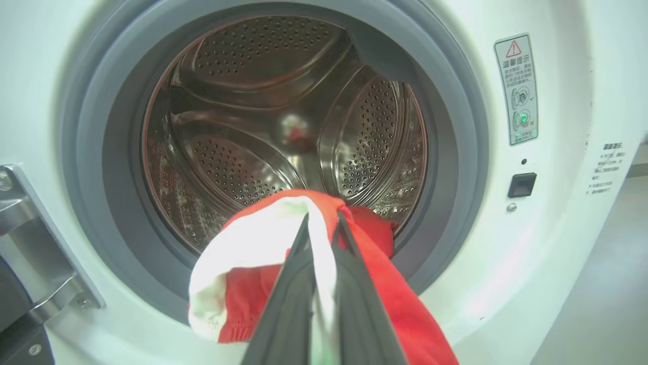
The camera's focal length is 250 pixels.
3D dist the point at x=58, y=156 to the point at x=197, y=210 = 13.8 in
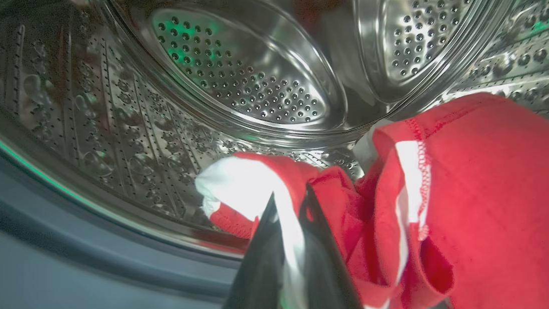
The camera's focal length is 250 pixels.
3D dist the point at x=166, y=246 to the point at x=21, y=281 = 2.9 in
